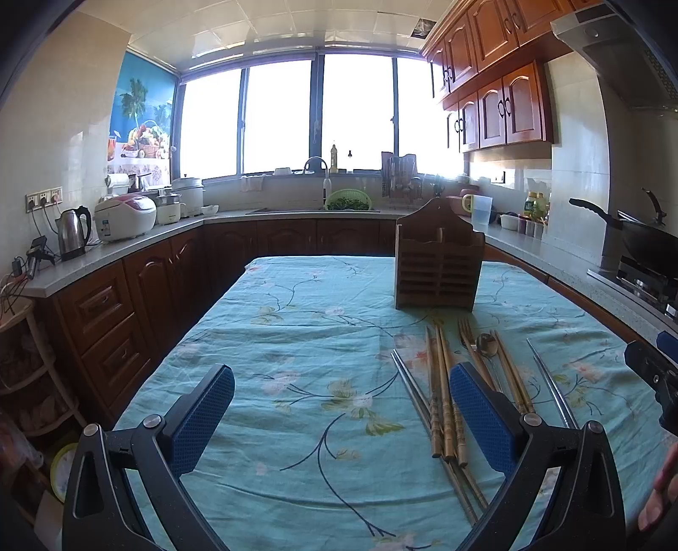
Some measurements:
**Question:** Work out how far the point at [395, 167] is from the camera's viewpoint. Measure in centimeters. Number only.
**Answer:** 166.2

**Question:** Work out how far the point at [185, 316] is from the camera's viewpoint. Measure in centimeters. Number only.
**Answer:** 124.5

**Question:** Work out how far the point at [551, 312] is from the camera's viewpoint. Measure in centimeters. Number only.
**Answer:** 41.3

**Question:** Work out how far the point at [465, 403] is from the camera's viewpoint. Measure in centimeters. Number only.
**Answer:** 9.3

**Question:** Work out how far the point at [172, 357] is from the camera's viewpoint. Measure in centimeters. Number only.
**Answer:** 28.4

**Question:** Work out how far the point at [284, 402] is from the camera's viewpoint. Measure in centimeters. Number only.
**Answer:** 24.0

